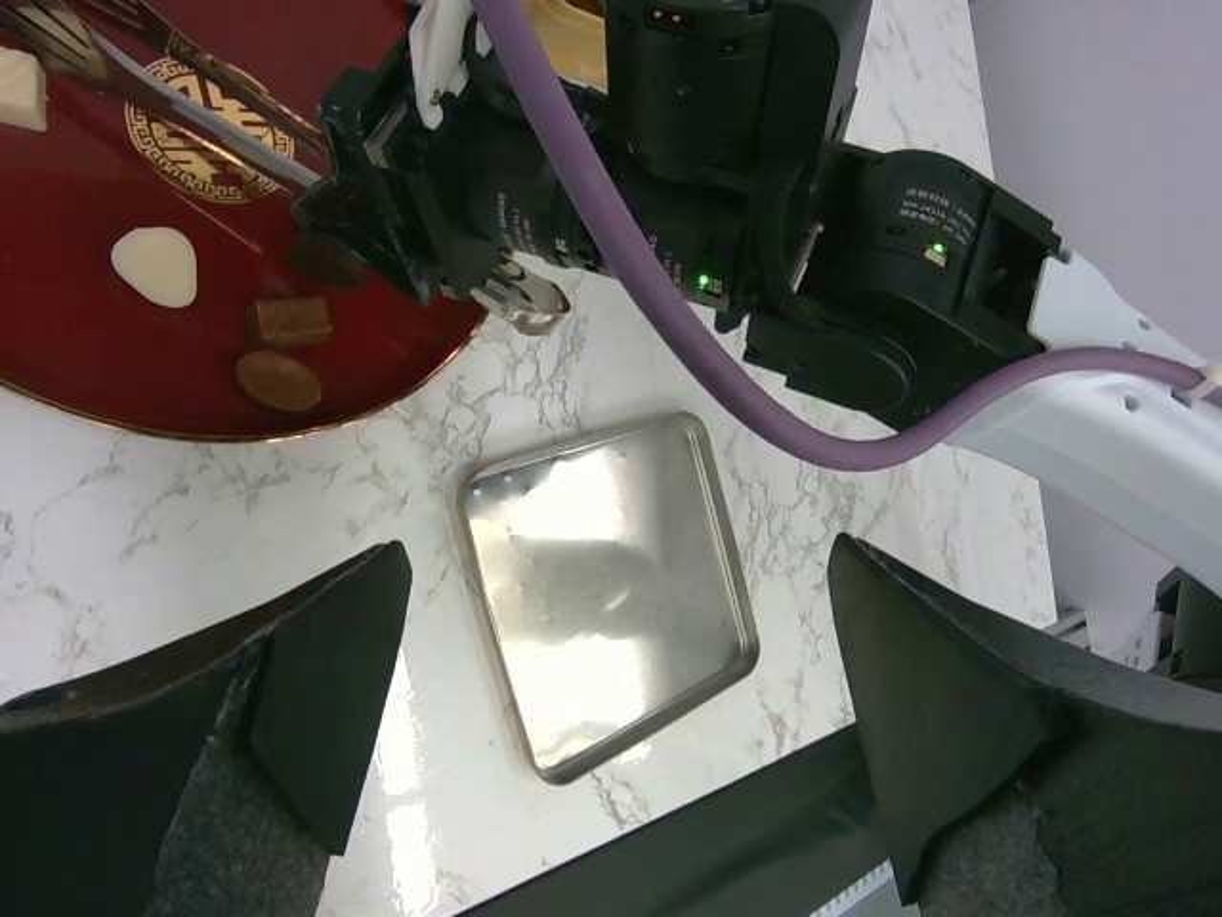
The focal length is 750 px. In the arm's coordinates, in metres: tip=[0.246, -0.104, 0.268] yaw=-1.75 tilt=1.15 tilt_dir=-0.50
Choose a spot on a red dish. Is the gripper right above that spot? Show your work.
Red dish: at (90, 348)
Where the gripper would land: (312, 574)
Gap right in the image ≈ -0.097 m
Gap up in the image ≈ 0.093 m
Image right, in the arm's axes = (cos(yaw), sin(yaw)) = (cos(-1.75), sin(-1.75)) = (-0.178, -0.984)
Image up, in the arm's axes = (-sin(yaw), cos(yaw)) = (0.984, -0.178)
Move = gap right × image right + gap up × image up = -0.097 × (-0.178, -0.984) + 0.093 × (0.984, -0.178) = (0.109, 0.079) m
Goal = tip + move = (0.246, -0.104) + (0.109, 0.079) = (0.355, -0.025) m
Length of the move = √(0.109² + 0.079²) = 0.135 m
Lined up (within 0.02 m)? 0.135 ≥ 0.02, so no
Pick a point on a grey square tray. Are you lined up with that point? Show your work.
Grey square tray: at (604, 554)
Where the gripper would land: (312, 574)
Gap right in the image ≈ 0.171 m
Gap up in the image ≈ 0.013 m
Image right, in the arm's axes = (cos(yaw), sin(yaw)) = (cos(-1.75), sin(-1.75)) = (-0.178, -0.984)
Image up, in the arm's axes = (-sin(yaw), cos(yaw)) = (0.984, -0.178)
Move = gap right × image right + gap up × image up = 0.171 × (-0.178, -0.984) + 0.013 × (0.984, -0.178) = (-0.018, -0.171) m
Goal = tip + move = (0.246, -0.104) + (-0.018, -0.171) = (0.228, -0.275) m
Length of the move = √((-0.018)² + (-0.171)²) = 0.172 m
Lined up (within 0.02 m)? 0.172 ≥ 0.02, so no
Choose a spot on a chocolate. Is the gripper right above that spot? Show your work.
Chocolate: at (277, 381)
Where the gripper would land: (312, 574)
Gap right in the image ≈ -0.026 m
Gap up in the image ≈ 0.086 m
Image right, in the arm's axes = (cos(yaw), sin(yaw)) = (cos(-1.75), sin(-1.75)) = (-0.178, -0.984)
Image up, in the arm's axes = (-sin(yaw), cos(yaw)) = (0.984, -0.178)
Move = gap right × image right + gap up × image up = -0.026 × (-0.178, -0.984) + 0.086 × (0.984, -0.178) = (0.089, 0.010) m
Goal = tip + move = (0.246, -0.104) + (0.089, 0.010) = (0.335, -0.094) m
Length of the move = √(0.089² + 0.010²) = 0.090 m
Lined up (within 0.02 m)? 0.090 ≥ 0.02, so no
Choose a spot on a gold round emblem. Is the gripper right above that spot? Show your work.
Gold round emblem: at (193, 167)
Where the gripper would land: (312, 574)
Gap right in the image ≈ -0.067 m
Gap up in the image ≈ 0.185 m
Image right, in the arm's axes = (cos(yaw), sin(yaw)) = (cos(-1.75), sin(-1.75)) = (-0.178, -0.984)
Image up, in the arm's axes = (-sin(yaw), cos(yaw)) = (0.984, -0.178)
Move = gap right × image right + gap up × image up = -0.067 × (-0.178, -0.984) + 0.185 × (0.984, -0.178) = (0.194, 0.033) m
Goal = tip + move = (0.246, -0.104) + (0.194, 0.033) = (0.440, -0.071) m
Length of the move = √(0.194² + 0.033²) = 0.197 m
Lined up (within 0.02 m)? 0.197 ≥ 0.02, so no
